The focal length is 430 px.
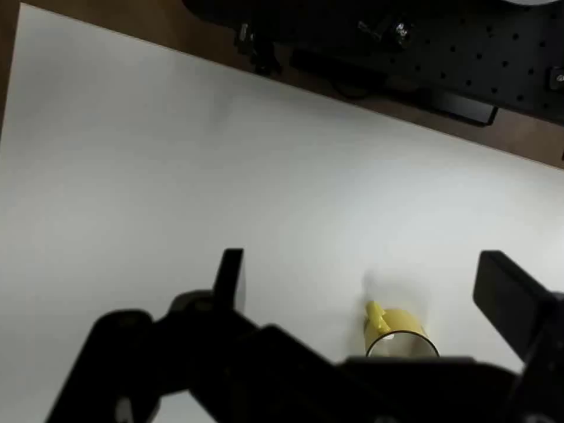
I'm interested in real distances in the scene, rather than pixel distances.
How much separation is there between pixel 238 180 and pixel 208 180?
1.70 inches

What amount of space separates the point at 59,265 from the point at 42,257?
29mm

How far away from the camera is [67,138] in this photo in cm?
62.2

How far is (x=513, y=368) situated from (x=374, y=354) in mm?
196

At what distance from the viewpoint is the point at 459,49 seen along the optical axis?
1.671 feet

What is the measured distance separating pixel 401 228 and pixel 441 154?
111 millimetres

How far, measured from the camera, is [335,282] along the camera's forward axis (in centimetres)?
61.8

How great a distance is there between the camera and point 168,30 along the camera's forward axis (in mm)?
1538

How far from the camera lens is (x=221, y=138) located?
0.594 m

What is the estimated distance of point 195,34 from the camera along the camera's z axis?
152.6cm

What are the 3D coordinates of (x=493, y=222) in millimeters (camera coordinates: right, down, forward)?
(280, 15, 572)

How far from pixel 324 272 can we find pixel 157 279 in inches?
9.92

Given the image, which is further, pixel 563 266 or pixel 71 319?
pixel 71 319

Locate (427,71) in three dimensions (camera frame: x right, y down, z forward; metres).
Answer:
(0.175, -0.169, 0.519)

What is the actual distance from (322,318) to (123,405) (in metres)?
0.571

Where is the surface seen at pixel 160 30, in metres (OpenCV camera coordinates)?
(-0.433, -0.648, 1.543)

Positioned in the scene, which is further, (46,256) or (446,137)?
(46,256)

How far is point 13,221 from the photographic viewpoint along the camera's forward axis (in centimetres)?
66.2

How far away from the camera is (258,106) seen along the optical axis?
57.9 cm

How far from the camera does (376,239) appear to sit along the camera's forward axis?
597 millimetres

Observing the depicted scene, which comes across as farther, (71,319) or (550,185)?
(71,319)
